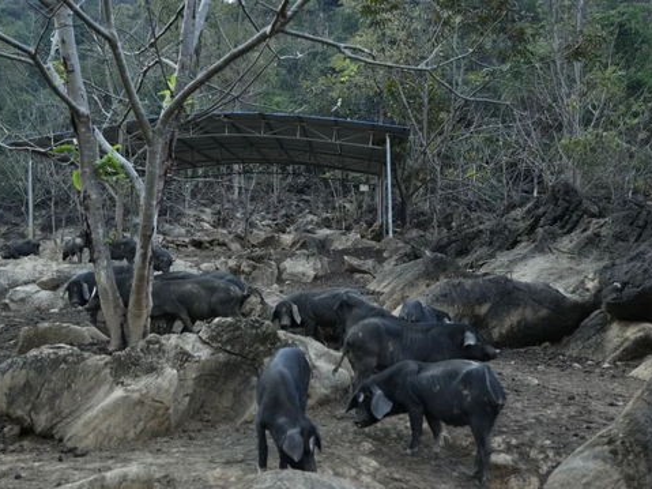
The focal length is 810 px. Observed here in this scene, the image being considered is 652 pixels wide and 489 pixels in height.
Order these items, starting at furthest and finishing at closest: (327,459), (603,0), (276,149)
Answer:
(603,0) > (276,149) > (327,459)

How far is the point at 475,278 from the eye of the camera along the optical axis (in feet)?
43.2

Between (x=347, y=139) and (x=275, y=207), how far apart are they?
20.4m

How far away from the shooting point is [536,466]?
7.25m

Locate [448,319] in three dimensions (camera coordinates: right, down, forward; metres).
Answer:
(1.62, 0.99, 10.77)

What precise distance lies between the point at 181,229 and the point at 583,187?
60.3 ft

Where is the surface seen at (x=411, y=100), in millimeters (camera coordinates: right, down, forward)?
(3040, -5128, 28883)

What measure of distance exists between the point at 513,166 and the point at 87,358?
34864 millimetres

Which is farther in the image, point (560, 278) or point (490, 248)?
point (490, 248)

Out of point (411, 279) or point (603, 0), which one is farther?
point (603, 0)

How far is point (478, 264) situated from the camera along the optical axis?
18232 millimetres

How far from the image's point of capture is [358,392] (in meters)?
7.22

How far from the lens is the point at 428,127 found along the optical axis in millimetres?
28108

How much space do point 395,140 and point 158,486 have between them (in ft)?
70.2

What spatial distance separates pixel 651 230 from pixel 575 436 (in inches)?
338

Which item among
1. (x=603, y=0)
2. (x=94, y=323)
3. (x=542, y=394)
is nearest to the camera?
(x=542, y=394)

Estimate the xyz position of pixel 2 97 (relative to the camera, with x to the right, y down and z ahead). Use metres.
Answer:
(-19.14, -8.69, 46.88)

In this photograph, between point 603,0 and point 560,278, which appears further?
point 603,0

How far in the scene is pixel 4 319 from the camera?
12.7 m

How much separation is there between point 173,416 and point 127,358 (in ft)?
2.22

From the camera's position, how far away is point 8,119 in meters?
43.9

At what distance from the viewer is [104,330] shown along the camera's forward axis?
11137 millimetres

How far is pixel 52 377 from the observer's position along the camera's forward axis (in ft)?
23.9
